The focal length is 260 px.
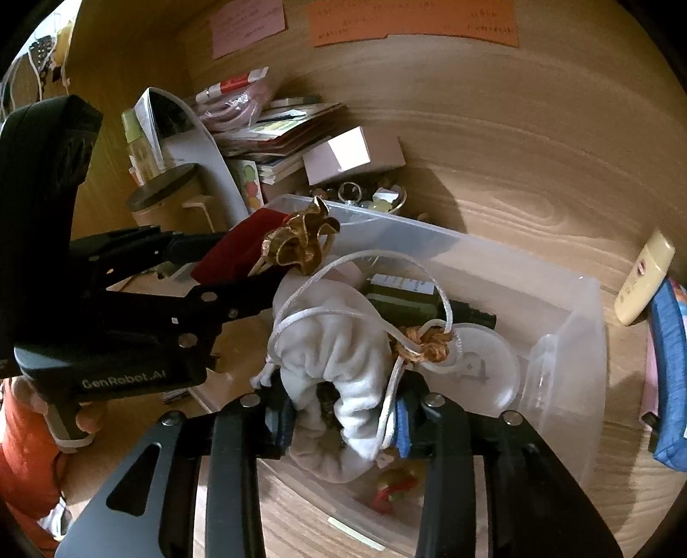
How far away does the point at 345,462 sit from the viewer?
0.090 metres

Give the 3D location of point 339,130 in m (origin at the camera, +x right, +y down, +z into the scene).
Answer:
(0.000, -0.173, 0.261)

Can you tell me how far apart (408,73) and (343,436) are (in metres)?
0.277

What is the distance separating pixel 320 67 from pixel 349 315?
0.280m

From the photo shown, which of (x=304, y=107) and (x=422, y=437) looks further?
(x=304, y=107)

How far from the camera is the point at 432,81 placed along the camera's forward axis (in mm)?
176

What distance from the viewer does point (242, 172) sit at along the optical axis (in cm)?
23.1

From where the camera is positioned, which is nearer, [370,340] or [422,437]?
[422,437]

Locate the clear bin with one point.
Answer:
[571,343]

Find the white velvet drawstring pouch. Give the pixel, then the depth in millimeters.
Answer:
[338,356], 81 millimeters

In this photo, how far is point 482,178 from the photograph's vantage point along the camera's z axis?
0.702 feet

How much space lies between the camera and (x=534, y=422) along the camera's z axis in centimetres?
11.6

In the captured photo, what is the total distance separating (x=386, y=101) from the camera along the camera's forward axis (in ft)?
0.701

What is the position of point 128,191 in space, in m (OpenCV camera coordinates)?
(-0.322, -0.143, 0.291)

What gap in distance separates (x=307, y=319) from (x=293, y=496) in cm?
12.1

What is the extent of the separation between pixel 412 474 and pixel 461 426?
0.084m

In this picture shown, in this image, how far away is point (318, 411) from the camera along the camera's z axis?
0.289ft

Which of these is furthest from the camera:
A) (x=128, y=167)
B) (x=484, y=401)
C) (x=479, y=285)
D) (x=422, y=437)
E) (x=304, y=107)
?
(x=128, y=167)

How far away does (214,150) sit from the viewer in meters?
0.202
